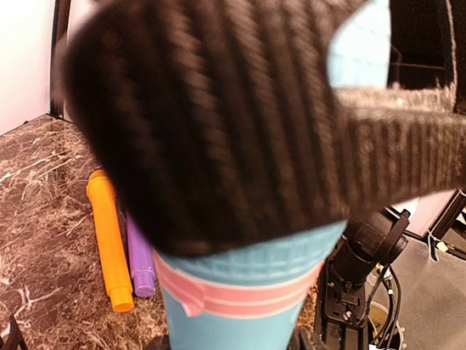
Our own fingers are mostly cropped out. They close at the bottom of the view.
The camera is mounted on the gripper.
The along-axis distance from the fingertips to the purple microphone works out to 21.2 centimetres.
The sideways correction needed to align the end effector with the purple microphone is 10.7 centimetres left.
